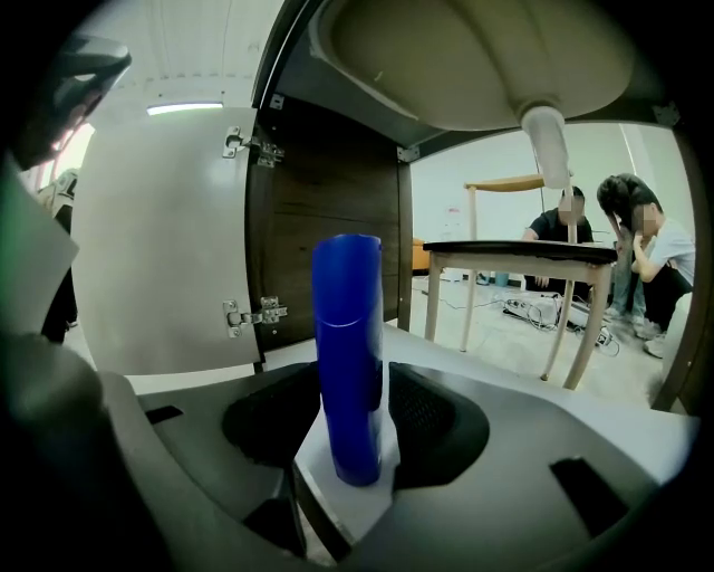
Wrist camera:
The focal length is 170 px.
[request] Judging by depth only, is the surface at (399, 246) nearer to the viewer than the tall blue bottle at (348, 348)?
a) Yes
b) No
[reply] b
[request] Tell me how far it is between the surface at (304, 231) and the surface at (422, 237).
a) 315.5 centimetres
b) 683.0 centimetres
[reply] a
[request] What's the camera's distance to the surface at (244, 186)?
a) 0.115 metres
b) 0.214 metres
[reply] b
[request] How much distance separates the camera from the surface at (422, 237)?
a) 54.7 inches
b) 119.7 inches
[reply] b
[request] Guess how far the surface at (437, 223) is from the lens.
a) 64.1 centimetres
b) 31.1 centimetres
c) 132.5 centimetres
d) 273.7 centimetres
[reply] d
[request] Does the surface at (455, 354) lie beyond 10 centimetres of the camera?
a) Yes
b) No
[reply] a
